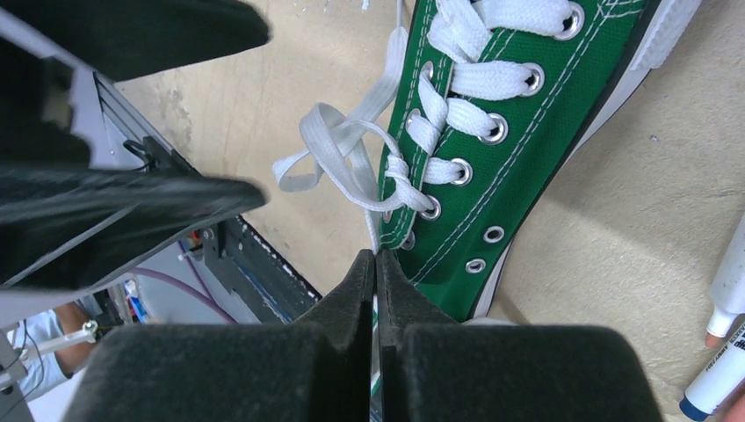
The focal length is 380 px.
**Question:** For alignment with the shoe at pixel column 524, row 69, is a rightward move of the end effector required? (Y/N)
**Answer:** Y.

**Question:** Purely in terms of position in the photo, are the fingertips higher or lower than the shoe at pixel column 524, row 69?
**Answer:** Lower.

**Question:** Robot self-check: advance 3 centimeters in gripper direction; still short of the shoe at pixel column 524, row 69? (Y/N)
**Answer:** N.

